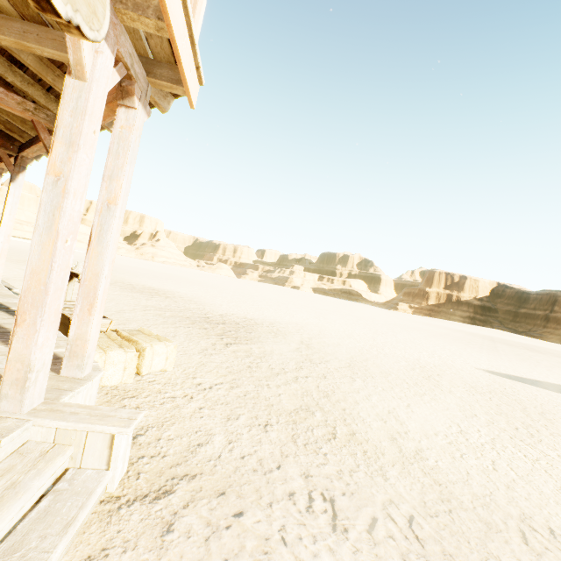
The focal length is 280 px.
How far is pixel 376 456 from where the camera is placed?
2.99 m

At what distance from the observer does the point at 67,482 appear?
1.74 m

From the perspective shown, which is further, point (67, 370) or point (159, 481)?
point (67, 370)

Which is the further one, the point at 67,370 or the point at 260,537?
the point at 67,370

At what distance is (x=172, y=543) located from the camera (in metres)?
1.62

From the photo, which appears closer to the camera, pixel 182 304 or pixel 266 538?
pixel 266 538

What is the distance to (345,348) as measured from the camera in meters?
8.91

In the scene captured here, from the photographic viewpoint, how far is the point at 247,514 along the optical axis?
6.34ft

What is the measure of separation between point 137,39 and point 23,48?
3.60 feet

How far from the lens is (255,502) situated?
204cm

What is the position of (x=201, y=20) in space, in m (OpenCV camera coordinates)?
(-0.76, -2.49, 2.69)

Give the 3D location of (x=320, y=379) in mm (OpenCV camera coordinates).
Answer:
(746, 1846, 5250)

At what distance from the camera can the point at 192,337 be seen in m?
6.40

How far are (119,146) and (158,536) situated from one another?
294 centimetres

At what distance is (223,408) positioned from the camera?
11.1ft

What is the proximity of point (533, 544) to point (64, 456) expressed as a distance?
11.4 feet

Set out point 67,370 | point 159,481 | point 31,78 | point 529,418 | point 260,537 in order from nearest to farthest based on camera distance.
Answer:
point 260,537 → point 159,481 → point 67,370 → point 31,78 → point 529,418

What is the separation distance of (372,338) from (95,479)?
12.0 meters

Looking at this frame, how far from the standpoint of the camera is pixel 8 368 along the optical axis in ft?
5.97

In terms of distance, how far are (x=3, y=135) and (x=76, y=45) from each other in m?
5.51

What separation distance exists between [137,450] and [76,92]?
271cm

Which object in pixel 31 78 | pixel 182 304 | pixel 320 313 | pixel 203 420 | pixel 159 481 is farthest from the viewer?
pixel 320 313

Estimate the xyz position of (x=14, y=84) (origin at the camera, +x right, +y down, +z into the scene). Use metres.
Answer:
(-3.27, -2.41, 3.45)
